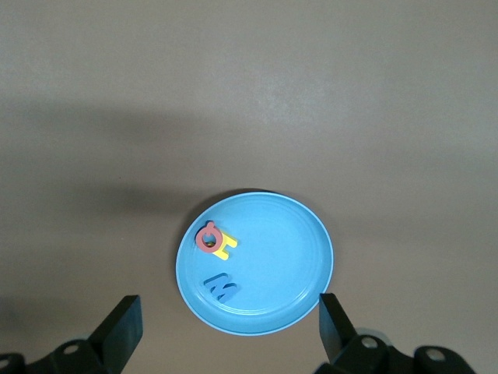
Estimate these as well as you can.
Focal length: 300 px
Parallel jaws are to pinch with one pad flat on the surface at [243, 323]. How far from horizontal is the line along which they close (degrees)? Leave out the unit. 50
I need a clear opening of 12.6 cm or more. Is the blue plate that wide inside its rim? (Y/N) Y
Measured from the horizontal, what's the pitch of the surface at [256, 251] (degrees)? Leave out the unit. 1
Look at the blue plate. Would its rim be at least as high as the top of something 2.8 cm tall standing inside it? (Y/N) N
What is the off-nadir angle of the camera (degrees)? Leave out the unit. 15
